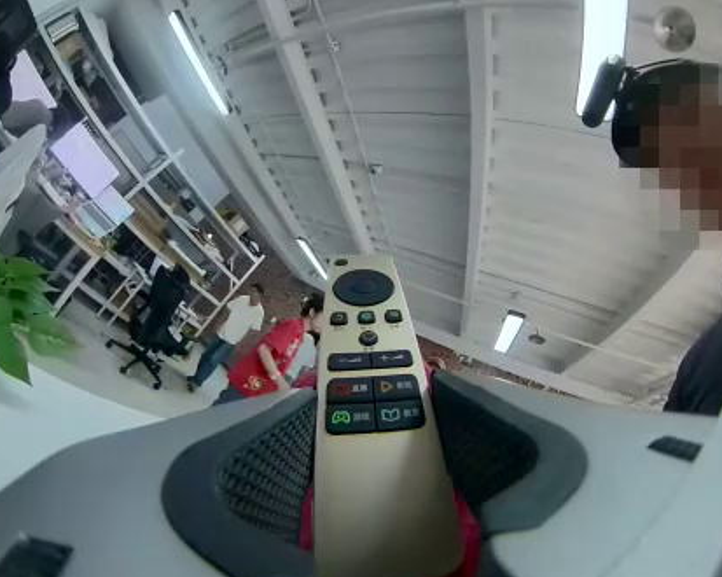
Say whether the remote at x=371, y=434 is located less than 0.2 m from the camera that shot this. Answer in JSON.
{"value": true}
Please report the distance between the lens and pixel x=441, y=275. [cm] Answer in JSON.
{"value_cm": 345.3}
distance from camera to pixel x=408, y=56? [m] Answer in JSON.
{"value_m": 1.368}
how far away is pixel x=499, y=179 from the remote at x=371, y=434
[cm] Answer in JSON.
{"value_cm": 223.8}
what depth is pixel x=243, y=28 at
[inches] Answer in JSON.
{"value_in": 64.5}
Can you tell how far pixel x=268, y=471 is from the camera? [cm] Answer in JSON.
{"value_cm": 7.5}
